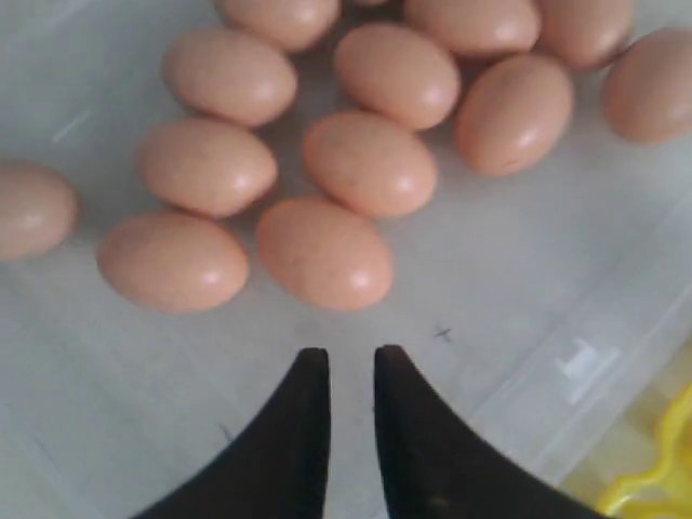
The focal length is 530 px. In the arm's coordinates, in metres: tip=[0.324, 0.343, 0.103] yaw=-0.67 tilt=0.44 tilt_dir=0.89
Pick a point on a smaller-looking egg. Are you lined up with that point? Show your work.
Smaller-looking egg: pixel (39, 202)
Where the gripper would land: (341, 335)
Offset right in the picture ≈ -0.119 m
Offset up in the picture ≈ 0.054 m
Picture right, in the arm's axes = (cos(yaw), sin(yaw)) = (cos(-0.67), sin(-0.67)) = (0.784, -0.621)
Picture up, in the arm's axes = (-sin(yaw), cos(yaw)) = (0.621, 0.784)
Move = offset right × picture right + offset up × picture up = -0.119 × (0.784, -0.621) + 0.054 × (0.621, 0.784) = (-0.060, 0.116) m
Goal = tip + move = (0.324, 0.343) + (-0.060, 0.116) = (0.264, 0.459) m
Distance to move = √((-0.060)² + 0.116²) = 0.131 m
Lined up (within 0.02 m)? 0.131 ≥ 0.02, so no
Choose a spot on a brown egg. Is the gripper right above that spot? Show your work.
Brown egg: pixel (320, 249)
Where the gripper would land: (341, 335)
Offset right in the picture ≈ -0.009 m
Offset up in the picture ≈ 0.037 m
Picture right, in the arm's axes = (cos(yaw), sin(yaw)) = (cos(-0.67), sin(-0.67)) = (0.784, -0.621)
Picture up, in the arm's axes = (-sin(yaw), cos(yaw)) = (0.621, 0.784)
Move = offset right × picture right + offset up × picture up = -0.009 × (0.784, -0.621) + 0.037 × (0.621, 0.784) = (0.016, 0.035) m
Goal = tip + move = (0.324, 0.343) + (0.016, 0.035) = (0.340, 0.378) m
Distance to move = √(0.016² + 0.035²) = 0.038 m
Lined up (within 0.02 m)? 0.038 ≥ 0.02, so no
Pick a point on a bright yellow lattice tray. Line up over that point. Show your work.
Bright yellow lattice tray: pixel (660, 492)
Where the gripper would land: (341, 335)
Offset right in the picture ≈ 0.133 m
Offset up in the picture ≈ -0.060 m
Picture right, in the arm's axes = (cos(yaw), sin(yaw)) = (cos(-0.67), sin(-0.67)) = (0.784, -0.621)
Picture up, in the arm's axes = (-sin(yaw), cos(yaw)) = (0.621, 0.784)
Move = offset right × picture right + offset up × picture up = 0.133 × (0.784, -0.621) + (-0.060) × (0.621, 0.784) = (0.067, -0.130) m
Goal = tip + move = (0.324, 0.343) + (0.067, -0.130) = (0.391, 0.213) m
Distance to move = √(0.067² + (-0.130)²) = 0.146 m
Lined up before moving (within 0.02 m)? 0.146 ≥ 0.02, so no
